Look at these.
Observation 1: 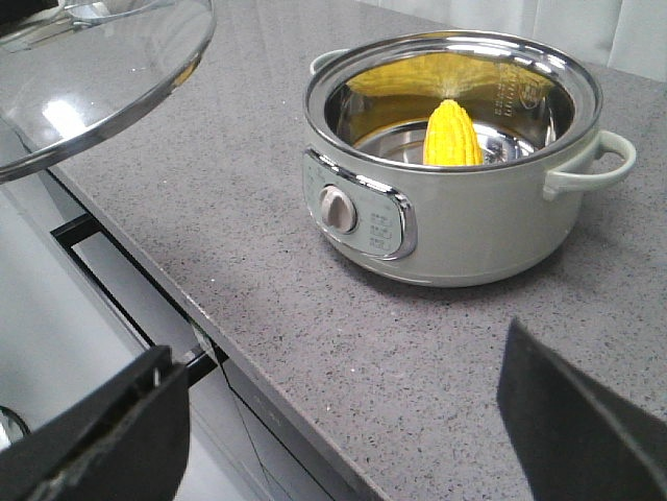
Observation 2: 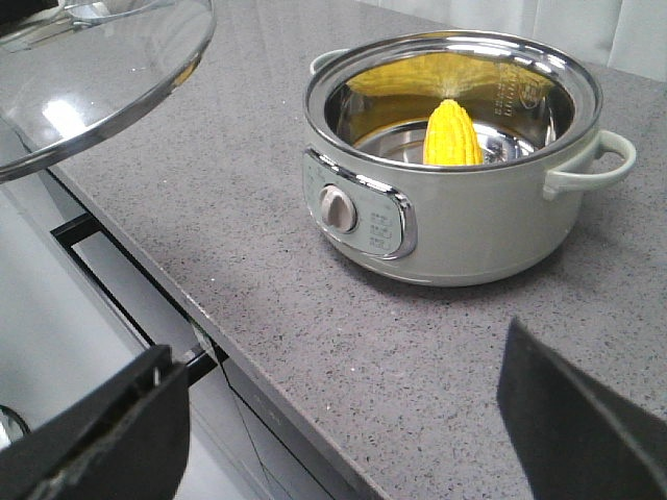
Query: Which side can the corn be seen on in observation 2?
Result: right
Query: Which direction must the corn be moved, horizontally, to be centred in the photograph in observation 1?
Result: left
